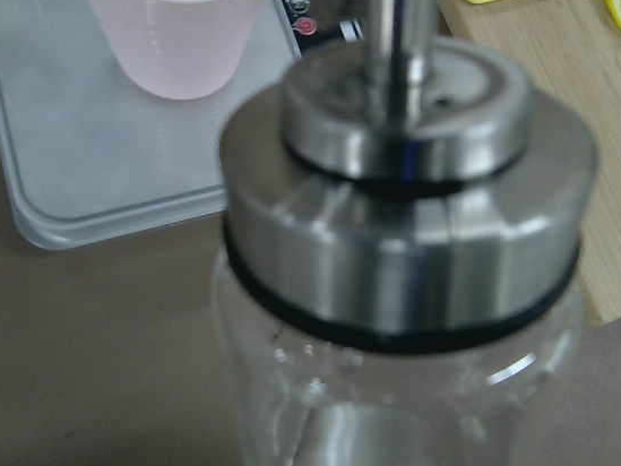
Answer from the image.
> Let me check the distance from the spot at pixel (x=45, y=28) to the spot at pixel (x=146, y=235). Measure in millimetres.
Around 108 millimetres, point to point.
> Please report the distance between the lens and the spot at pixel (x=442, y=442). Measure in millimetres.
247 millimetres or so.
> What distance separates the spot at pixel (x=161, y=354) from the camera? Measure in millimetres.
Depth: 256 millimetres.
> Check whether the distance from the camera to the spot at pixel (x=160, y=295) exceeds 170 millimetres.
yes
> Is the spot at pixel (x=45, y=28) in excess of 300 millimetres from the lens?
no
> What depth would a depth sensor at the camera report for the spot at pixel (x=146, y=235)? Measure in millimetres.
Roughly 270 millimetres from the viewpoint.
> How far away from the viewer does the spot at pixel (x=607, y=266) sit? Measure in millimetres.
Looks like 299 millimetres.
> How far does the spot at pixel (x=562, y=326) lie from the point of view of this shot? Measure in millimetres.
Maybe 296 millimetres.
